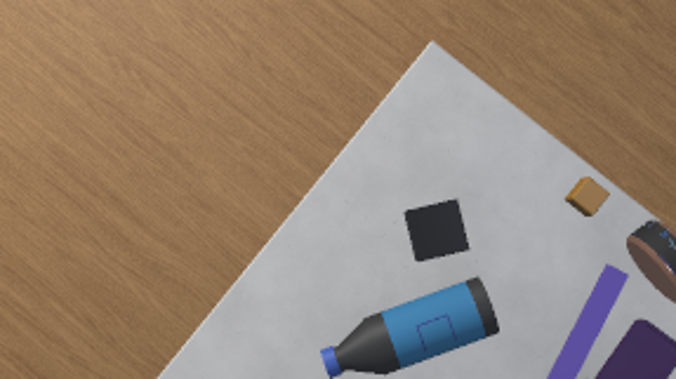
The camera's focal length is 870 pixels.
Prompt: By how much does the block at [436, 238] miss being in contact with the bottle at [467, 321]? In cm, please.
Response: 3 cm

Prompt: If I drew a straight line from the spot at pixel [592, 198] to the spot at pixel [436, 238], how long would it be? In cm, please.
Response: 17 cm

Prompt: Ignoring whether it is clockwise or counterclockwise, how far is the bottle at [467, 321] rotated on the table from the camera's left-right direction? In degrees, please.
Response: 20°

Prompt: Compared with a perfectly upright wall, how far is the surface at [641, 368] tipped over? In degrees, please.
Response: 90°

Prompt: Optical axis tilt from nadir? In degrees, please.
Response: 3°

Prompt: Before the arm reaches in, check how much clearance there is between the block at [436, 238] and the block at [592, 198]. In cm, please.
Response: 12 cm

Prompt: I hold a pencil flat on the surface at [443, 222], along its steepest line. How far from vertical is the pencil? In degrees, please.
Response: 90°

